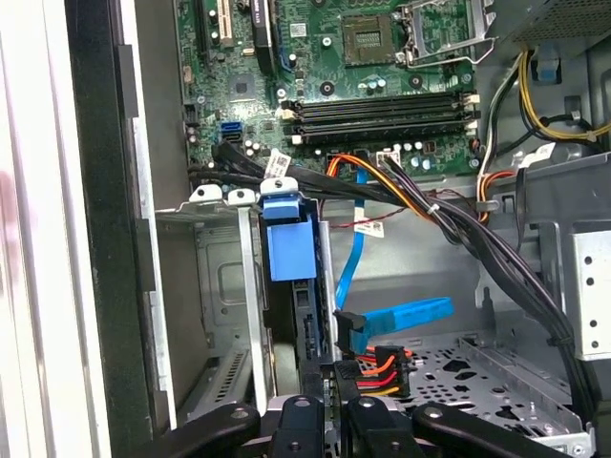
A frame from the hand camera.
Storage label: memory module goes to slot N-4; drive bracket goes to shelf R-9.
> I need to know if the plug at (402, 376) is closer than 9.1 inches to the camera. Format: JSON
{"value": true}
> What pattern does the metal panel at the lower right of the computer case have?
It is perforated with many dark holes.
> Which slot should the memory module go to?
Slot N-4
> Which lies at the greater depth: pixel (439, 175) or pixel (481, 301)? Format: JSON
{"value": "pixel (439, 175)"}
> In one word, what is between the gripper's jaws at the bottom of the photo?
Connector
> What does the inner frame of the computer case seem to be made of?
It seems to be made of grey sheet metal.
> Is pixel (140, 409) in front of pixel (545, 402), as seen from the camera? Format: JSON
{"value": true}
